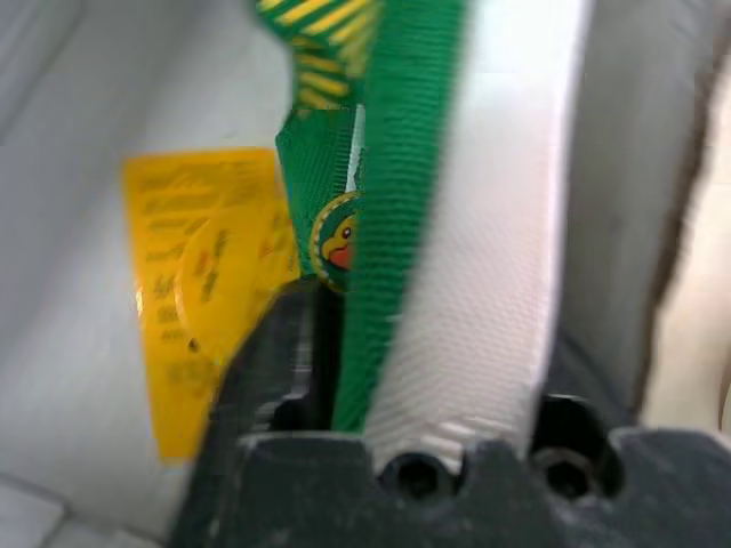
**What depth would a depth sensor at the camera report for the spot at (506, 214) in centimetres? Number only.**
6.2

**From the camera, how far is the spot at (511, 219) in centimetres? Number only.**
6.2

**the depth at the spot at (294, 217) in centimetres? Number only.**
9.7

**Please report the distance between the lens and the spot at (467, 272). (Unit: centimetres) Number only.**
6.0

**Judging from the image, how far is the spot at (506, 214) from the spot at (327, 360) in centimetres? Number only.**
3.3

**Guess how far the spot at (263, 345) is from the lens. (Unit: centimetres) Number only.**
7.1

